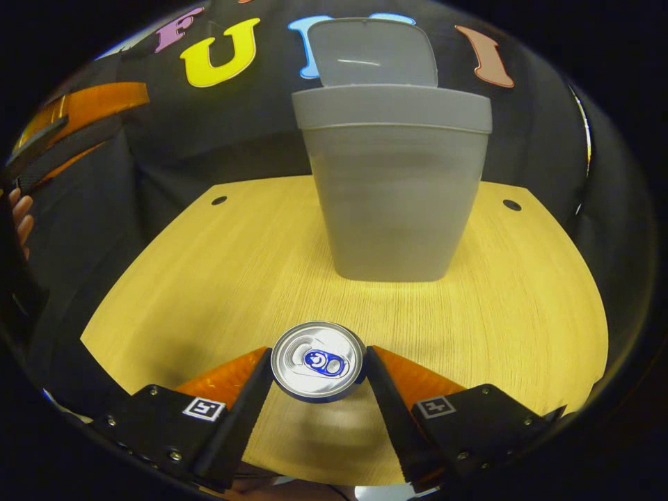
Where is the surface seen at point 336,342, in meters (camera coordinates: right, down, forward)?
(0.002, 0.067, 0.132)

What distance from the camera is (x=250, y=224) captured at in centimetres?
48.0

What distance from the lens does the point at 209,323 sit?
0.286 metres

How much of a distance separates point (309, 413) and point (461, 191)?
320 millimetres

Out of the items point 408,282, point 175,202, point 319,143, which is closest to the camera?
point 319,143

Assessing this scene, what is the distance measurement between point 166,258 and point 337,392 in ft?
1.665

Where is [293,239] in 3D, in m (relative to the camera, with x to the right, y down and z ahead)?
(-0.078, -0.024, 0.422)

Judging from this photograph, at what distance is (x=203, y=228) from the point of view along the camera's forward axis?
0.492m

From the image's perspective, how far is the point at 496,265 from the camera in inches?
12.60

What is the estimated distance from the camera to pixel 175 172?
0.620 metres

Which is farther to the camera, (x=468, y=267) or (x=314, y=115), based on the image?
(x=468, y=267)

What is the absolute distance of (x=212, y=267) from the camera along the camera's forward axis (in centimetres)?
38.0

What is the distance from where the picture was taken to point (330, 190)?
0.747ft

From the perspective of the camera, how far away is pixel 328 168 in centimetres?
20.5

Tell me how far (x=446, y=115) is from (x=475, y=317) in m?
0.283

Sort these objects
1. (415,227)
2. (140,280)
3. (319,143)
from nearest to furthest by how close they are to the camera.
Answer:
(319,143)
(415,227)
(140,280)

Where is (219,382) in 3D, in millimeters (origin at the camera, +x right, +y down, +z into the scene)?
(-59, 79, 86)

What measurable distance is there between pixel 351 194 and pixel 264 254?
23.9 centimetres

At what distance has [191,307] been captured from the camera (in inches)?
12.15

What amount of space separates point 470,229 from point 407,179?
297mm

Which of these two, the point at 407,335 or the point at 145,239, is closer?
the point at 407,335

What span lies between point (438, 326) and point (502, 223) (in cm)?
35.1

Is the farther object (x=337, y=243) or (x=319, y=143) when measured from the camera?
(x=337, y=243)
